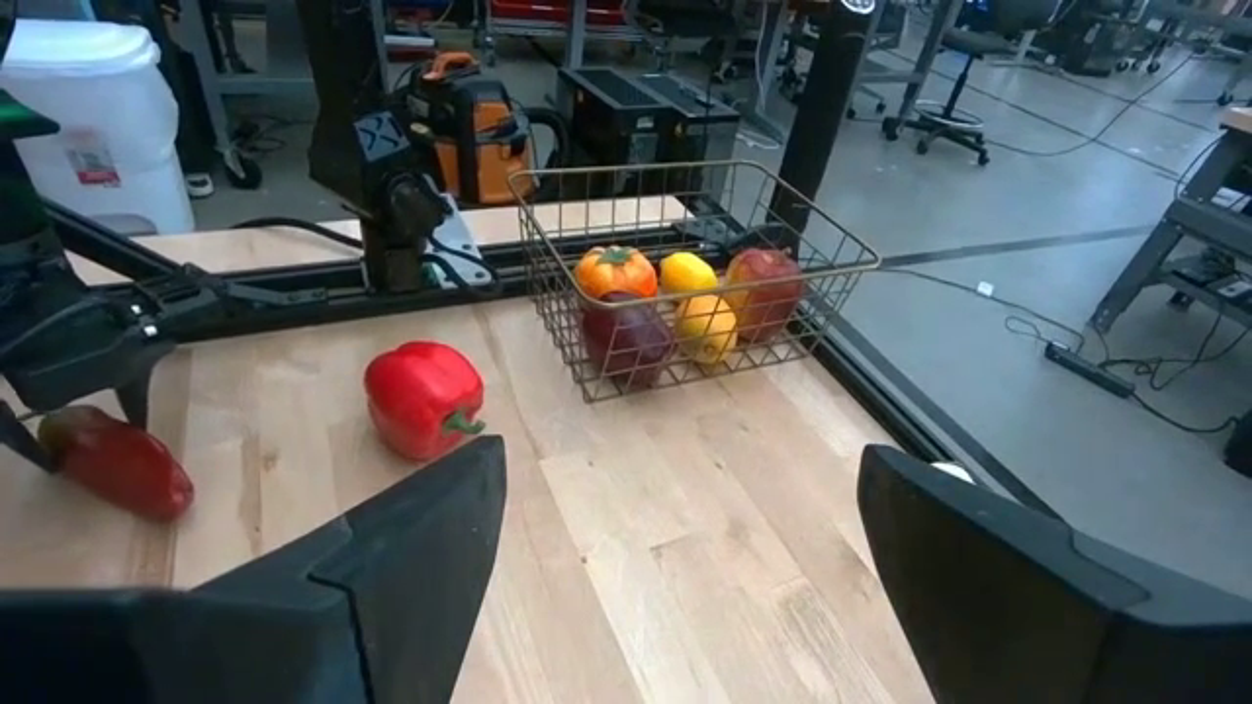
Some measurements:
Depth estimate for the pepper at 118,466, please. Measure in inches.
15.5 in
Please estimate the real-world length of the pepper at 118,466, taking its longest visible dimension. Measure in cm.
11.1 cm
